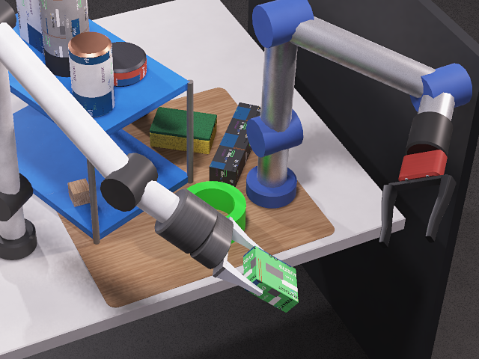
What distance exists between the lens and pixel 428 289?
218.3cm

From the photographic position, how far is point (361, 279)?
2442 millimetres

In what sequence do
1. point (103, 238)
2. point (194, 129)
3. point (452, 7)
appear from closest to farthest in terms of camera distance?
point (103, 238) → point (194, 129) → point (452, 7)

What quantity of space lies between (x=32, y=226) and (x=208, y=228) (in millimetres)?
427

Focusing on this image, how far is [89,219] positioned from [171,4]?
2.268 ft

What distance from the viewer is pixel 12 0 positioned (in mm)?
3535

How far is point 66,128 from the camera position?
1.575m

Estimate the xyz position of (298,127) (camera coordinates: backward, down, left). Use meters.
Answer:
(-1.907, -0.086, -0.097)

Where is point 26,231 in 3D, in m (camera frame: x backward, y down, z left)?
(-1.882, 0.085, 0.347)

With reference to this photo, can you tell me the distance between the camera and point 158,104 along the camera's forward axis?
6.088 ft

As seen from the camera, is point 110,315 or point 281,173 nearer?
point 110,315

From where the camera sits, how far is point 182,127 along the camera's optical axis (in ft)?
6.843

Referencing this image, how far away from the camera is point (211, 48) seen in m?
2.341

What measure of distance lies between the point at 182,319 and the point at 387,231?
1022 mm

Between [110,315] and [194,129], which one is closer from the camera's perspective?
[110,315]

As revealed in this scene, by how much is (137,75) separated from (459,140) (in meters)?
0.548

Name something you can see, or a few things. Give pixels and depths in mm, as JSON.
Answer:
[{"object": "box", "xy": [233, 146], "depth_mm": 2051}, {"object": "cube", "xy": [78, 192], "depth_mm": 1939}]

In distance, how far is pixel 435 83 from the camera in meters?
1.758
